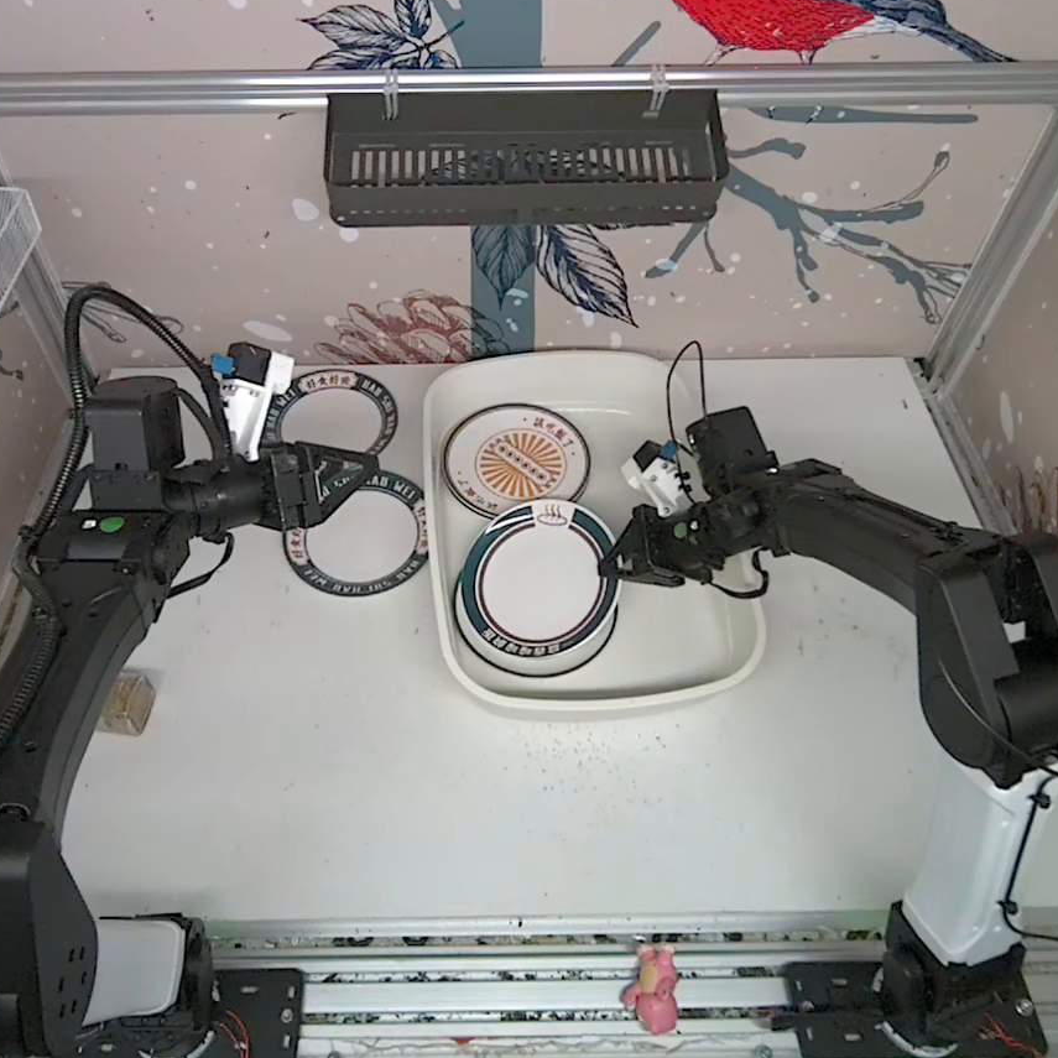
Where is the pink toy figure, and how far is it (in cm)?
(651, 993), 73.5 cm
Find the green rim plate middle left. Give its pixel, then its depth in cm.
(371, 545), 108.9 cm
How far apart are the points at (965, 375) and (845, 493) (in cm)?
70.7
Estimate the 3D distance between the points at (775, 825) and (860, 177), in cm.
73.2
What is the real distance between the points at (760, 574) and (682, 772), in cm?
21.3
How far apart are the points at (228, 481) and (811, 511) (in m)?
0.445
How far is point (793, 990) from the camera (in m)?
0.756
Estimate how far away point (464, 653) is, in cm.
95.5
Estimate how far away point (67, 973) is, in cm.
44.5
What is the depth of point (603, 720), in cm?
91.6
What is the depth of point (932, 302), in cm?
119.7
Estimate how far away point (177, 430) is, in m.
0.656
